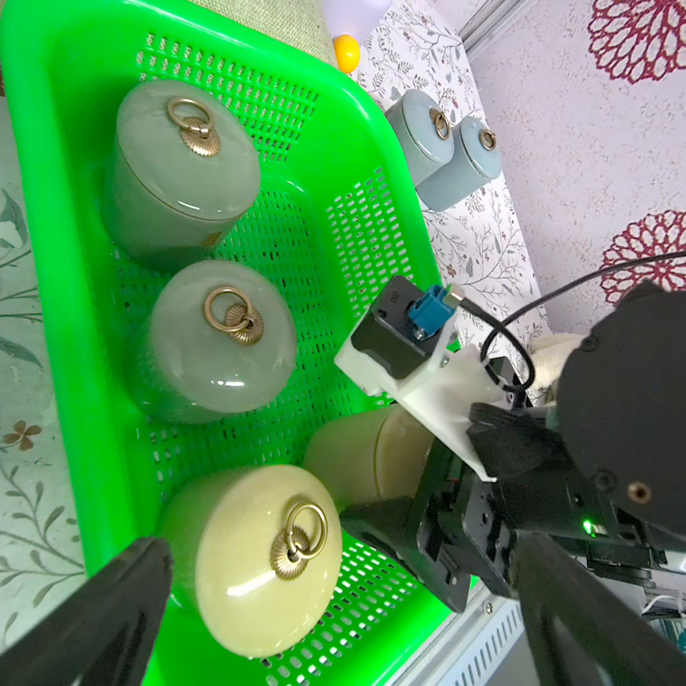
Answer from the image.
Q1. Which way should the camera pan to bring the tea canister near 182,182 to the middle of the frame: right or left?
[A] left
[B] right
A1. A

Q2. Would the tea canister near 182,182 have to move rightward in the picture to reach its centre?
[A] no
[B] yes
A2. B

